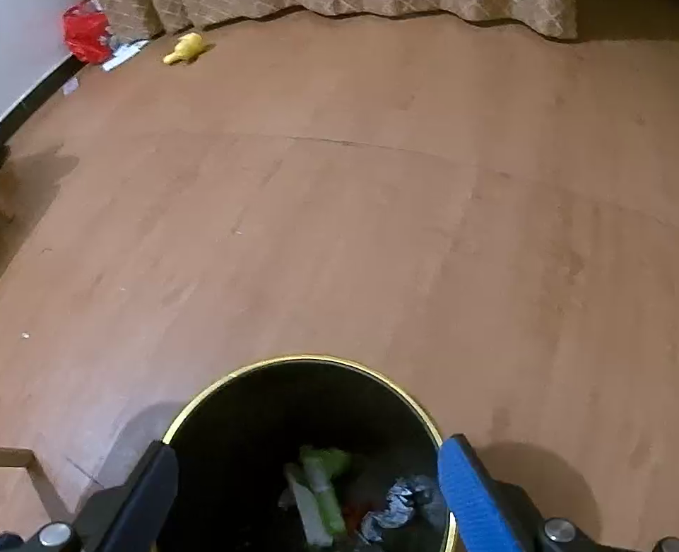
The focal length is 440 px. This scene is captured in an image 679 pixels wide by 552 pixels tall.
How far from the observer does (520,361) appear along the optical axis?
1.893ft

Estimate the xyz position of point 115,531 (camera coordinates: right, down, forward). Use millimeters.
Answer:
(-46, 51, 69)

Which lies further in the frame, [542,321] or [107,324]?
[107,324]

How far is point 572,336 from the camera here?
0.583 meters

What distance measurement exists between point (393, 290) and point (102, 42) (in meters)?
1.995

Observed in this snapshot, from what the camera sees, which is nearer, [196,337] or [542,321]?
[542,321]

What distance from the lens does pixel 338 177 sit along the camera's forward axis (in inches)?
33.69

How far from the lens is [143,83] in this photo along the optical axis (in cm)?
139.2

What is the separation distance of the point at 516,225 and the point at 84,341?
843mm

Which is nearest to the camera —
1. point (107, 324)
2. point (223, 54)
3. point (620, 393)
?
point (620, 393)

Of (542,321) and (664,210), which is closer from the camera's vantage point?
(542,321)

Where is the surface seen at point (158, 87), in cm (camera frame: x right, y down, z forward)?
(-61.5, -68.6, 132.8)

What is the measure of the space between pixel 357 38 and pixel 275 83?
32.9cm

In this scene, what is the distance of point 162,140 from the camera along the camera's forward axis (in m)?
1.090

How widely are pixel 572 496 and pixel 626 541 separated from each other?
112 mm

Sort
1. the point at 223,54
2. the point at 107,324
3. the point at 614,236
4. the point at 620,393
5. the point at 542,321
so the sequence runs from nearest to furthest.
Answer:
the point at 620,393 < the point at 542,321 < the point at 614,236 < the point at 107,324 < the point at 223,54

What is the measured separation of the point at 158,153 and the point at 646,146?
1.219 metres

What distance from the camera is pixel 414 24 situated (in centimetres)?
124.5

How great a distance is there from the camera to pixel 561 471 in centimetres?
47.7

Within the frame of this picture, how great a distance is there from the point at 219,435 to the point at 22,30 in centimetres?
220.6

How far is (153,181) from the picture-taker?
0.986 m

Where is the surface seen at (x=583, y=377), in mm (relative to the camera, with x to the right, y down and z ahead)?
(358, 135, 544)

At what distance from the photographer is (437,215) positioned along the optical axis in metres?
0.756
